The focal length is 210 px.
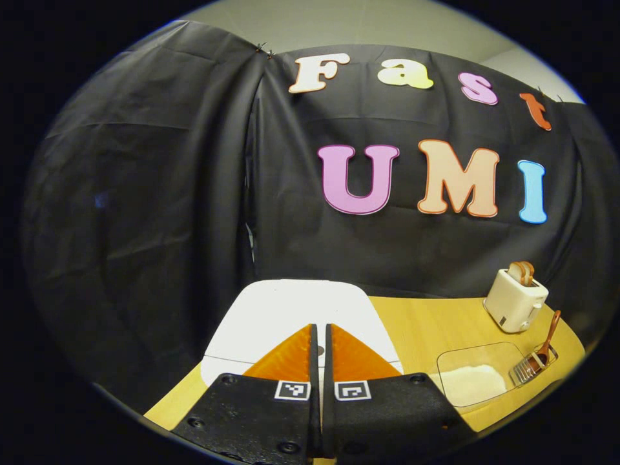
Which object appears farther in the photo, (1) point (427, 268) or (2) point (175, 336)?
(1) point (427, 268)

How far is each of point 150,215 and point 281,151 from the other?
1.793ft

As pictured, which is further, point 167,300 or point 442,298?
point 442,298

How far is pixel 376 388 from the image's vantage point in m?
0.057

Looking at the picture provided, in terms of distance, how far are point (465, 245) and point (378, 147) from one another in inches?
20.11

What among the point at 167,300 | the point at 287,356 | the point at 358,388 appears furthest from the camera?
the point at 167,300

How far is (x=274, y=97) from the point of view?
0.732 metres

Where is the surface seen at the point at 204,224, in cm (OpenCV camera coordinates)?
(-35.6, -3.3, 63.0)

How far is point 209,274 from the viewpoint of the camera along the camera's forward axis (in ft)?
2.185

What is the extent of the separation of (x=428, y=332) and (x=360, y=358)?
0.497 metres

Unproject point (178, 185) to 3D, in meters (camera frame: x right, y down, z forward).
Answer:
(-0.386, -0.159, 0.502)

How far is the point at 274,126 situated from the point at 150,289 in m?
0.800

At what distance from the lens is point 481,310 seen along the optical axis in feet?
1.546

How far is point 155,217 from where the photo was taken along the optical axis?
0.444 m

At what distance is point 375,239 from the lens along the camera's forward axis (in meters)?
0.719

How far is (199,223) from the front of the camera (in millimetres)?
610

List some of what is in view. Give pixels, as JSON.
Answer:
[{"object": "rice cooker", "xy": [298, 319]}, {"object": "clear plastic tray", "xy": [478, 374]}]

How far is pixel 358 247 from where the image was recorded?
744mm
